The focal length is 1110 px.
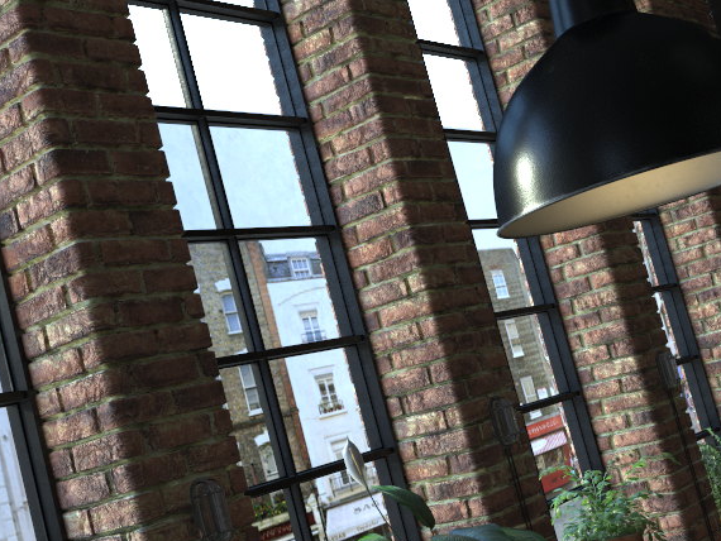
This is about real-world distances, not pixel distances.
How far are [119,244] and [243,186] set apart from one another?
0.86 meters

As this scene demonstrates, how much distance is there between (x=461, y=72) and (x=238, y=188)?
4.89 ft

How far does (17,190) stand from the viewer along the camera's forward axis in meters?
2.34

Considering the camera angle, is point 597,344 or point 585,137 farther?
point 597,344

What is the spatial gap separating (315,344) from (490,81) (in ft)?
5.58

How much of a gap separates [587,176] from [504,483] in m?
1.63

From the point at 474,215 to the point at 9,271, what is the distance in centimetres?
209

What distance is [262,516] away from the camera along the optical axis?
9.27 feet

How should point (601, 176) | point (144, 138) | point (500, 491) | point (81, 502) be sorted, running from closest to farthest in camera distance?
point (601, 176) → point (81, 502) → point (144, 138) → point (500, 491)

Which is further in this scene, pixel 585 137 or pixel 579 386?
pixel 579 386

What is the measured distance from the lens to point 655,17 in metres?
1.90

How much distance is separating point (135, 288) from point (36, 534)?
1.84ft

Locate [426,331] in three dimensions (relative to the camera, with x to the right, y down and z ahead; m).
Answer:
(0.19, 0.18, 3.19)

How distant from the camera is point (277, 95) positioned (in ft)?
11.1

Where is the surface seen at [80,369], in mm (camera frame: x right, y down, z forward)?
(-573, 203, 2245)

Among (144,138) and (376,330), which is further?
(376,330)

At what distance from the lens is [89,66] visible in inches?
94.5

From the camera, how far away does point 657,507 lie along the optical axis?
4098 mm

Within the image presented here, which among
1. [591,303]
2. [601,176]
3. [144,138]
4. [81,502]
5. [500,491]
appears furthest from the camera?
[591,303]

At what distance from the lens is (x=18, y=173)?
7.64 feet

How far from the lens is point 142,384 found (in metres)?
2.26

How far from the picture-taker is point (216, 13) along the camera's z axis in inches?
129

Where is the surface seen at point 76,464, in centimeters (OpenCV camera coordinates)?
(-59, 40, 227)
